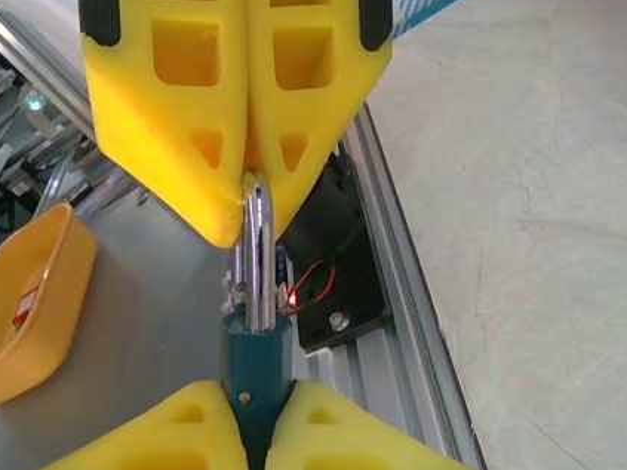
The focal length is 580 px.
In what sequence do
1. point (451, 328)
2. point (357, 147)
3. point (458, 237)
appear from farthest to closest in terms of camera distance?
point (357, 147) → point (458, 237) → point (451, 328)

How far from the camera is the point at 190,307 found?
1.772ft

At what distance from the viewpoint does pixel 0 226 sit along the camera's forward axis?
144.7 cm

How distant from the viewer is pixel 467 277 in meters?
0.394

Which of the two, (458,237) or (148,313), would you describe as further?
(148,313)

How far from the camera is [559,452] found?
299mm

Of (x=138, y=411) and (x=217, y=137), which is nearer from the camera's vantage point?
(x=217, y=137)

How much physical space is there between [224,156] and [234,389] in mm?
35

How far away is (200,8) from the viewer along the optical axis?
0.282ft

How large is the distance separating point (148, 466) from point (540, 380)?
294mm

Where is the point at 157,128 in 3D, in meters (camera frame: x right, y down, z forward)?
(-0.024, -0.016, 0.086)

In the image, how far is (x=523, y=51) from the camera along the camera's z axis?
0.511m

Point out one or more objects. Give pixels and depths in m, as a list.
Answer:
- orange bin (15,303): 0.715 m
- bright metal shank (255,258): 0.087 m

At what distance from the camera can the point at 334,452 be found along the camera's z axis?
2.88 inches

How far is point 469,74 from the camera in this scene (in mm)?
532

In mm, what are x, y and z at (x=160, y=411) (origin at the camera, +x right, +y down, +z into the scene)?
(-22, 25, 81)

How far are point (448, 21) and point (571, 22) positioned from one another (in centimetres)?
14.0

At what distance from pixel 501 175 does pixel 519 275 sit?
3.58 inches
